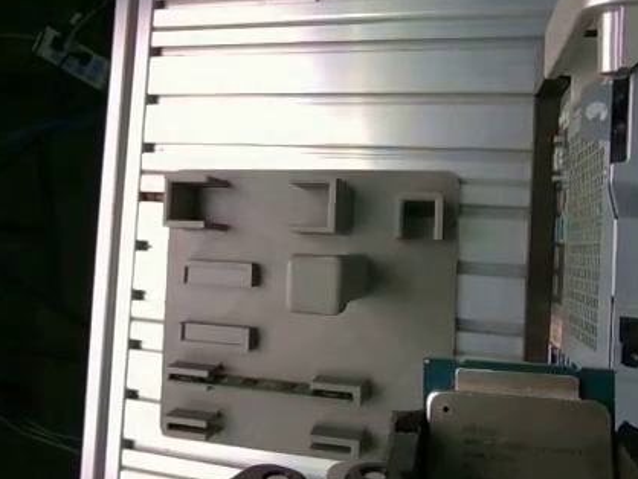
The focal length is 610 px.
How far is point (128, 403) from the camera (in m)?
0.46
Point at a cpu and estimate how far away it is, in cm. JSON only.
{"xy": [510, 438], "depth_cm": 15.4}
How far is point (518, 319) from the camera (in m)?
0.38
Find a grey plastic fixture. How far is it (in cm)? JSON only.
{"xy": [304, 295], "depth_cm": 29.3}
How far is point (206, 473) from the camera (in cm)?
44.0
